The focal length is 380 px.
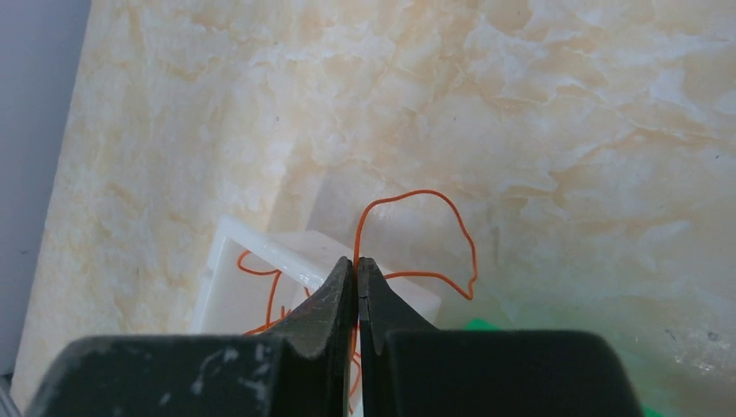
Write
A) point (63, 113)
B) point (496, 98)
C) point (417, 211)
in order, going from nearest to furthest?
1. point (496, 98)
2. point (417, 211)
3. point (63, 113)

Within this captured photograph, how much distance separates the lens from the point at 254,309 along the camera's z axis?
0.236 metres

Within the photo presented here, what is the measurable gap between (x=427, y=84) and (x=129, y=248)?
1.127 ft

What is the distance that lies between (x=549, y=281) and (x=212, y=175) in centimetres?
27.0

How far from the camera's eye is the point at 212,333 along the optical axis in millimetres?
217

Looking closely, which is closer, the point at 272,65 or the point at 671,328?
the point at 671,328

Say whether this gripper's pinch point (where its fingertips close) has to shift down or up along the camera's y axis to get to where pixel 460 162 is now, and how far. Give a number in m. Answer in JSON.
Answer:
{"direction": "up", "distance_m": 0.049}

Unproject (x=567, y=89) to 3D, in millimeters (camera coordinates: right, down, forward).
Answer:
(102, -62, 190)

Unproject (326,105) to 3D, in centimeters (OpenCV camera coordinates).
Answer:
(-2.9, -7.4, 26.3)

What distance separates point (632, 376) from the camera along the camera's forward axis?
176mm

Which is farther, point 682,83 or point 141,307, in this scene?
point 141,307

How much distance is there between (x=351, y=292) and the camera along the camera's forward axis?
0.113 meters

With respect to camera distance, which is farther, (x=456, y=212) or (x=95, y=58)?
(x=95, y=58)

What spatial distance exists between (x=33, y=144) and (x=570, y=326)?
2.011 feet

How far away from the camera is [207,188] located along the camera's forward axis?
0.325 m

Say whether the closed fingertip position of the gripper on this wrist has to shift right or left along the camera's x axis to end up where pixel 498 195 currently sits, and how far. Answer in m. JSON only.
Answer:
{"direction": "right", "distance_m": 0.076}

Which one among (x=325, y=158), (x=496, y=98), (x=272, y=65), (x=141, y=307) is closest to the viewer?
(x=496, y=98)

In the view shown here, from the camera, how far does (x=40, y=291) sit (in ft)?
1.597

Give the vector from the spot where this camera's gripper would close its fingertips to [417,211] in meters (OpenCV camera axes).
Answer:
(0.034, -0.020, 0.081)

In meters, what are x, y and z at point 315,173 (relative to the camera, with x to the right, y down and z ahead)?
(-0.038, -0.027, 0.267)

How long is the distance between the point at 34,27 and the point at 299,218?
427 millimetres

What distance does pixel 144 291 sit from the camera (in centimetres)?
37.1

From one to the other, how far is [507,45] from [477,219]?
0.317 feet

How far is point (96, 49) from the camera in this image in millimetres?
418

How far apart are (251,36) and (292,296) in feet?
0.679

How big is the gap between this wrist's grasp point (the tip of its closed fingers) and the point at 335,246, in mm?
104

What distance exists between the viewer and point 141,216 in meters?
0.373
